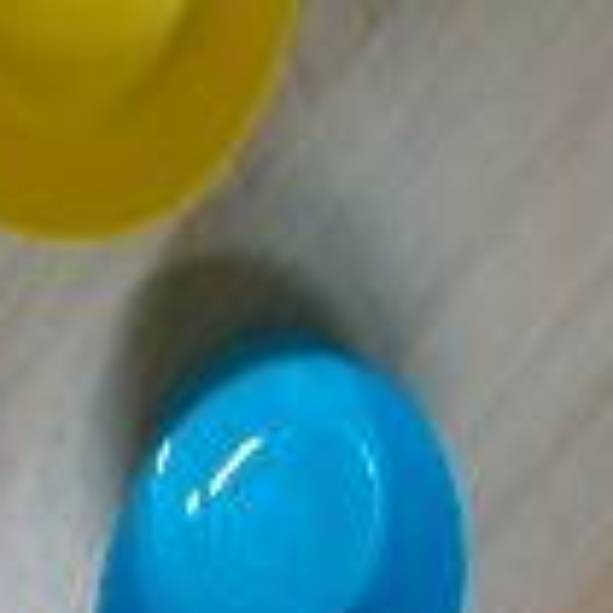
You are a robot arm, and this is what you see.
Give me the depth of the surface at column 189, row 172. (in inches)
7.0 in

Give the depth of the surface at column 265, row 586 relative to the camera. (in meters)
0.247 m

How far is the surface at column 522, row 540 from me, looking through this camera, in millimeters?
280 mm

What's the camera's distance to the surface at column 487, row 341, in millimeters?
256 mm

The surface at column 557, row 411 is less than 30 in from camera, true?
yep

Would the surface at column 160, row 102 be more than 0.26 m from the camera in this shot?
nope

